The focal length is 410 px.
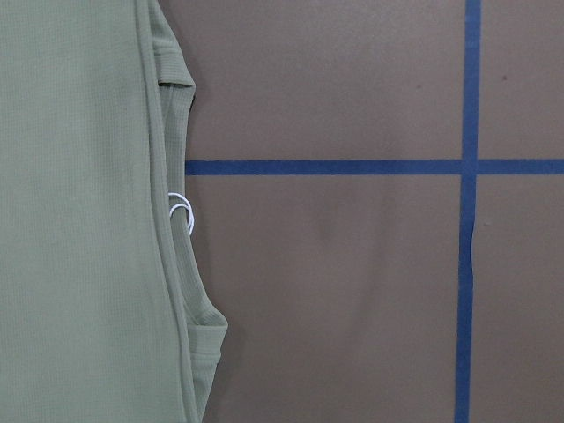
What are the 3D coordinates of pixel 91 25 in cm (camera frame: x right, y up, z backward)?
(-12.5, 12.0, -26.5)

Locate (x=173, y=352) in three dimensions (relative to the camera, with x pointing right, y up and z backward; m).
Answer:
(-0.073, -0.095, -0.271)

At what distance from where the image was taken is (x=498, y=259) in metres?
0.27

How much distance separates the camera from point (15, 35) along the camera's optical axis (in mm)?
266

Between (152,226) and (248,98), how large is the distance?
10.6 centimetres

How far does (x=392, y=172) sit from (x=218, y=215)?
4.67 inches

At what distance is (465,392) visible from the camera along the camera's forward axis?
0.27 meters

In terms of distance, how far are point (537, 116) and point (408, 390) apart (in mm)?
200

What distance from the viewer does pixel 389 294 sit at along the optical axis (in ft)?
0.89

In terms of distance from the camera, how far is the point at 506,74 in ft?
0.86

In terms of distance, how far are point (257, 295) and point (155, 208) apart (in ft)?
0.29

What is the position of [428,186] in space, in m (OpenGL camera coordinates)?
(0.096, 0.016, -0.268)

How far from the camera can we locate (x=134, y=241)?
0.27 m

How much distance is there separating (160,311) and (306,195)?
0.12 m

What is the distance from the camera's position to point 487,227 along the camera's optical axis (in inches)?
10.56

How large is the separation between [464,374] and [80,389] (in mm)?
260

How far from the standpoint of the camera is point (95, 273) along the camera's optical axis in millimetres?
272

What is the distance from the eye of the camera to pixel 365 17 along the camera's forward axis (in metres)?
0.26
